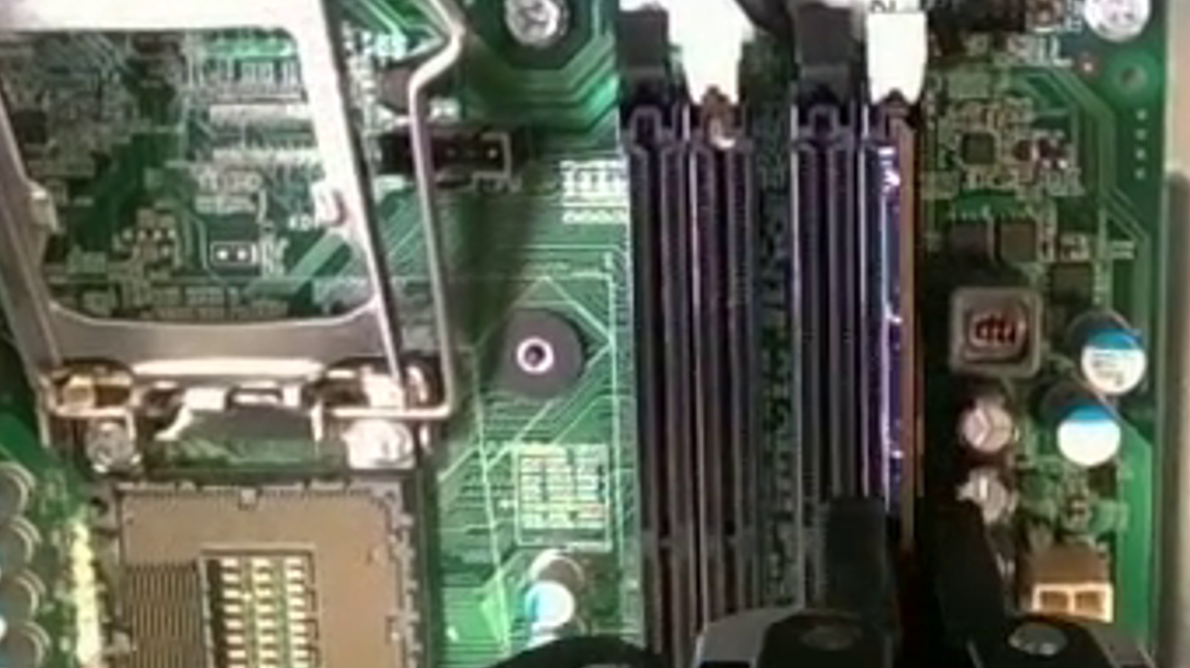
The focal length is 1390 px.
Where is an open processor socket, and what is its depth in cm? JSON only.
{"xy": [246, 606], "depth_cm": 18.2}
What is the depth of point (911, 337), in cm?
16.0
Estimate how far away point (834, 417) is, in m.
0.162
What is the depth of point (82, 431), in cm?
17.9
